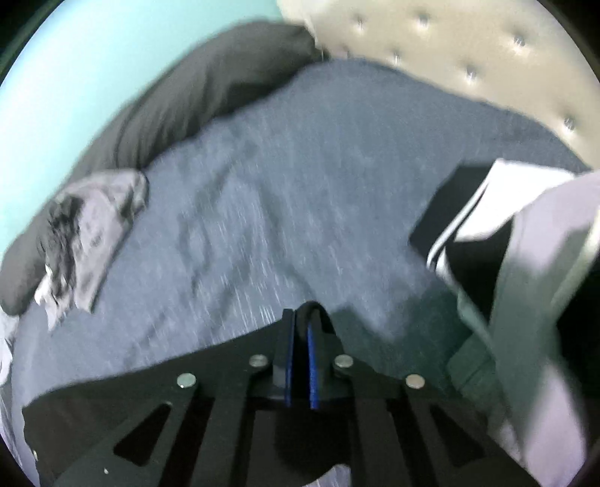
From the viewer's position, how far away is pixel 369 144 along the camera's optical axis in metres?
0.256

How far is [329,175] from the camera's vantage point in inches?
9.92

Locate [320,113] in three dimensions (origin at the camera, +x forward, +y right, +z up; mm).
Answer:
(348, 39, 252)

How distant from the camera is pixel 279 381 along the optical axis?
0.067 metres

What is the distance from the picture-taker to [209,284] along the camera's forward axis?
22.0 cm

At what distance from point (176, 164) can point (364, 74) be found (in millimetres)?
470

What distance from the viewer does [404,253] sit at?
0.168 m

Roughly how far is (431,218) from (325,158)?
0.176 m

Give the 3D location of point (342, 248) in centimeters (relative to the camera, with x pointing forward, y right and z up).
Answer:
(19.3, 3.7, 0.7)

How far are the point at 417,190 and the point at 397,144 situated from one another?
87 millimetres

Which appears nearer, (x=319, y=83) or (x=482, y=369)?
(x=482, y=369)

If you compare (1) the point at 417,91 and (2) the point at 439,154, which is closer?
(2) the point at 439,154

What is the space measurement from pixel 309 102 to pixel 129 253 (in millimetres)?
439

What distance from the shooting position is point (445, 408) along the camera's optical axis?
0.049 metres

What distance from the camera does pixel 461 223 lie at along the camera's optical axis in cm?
12.1

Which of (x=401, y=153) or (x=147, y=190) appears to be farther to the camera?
(x=147, y=190)

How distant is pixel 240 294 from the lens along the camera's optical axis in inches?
7.87
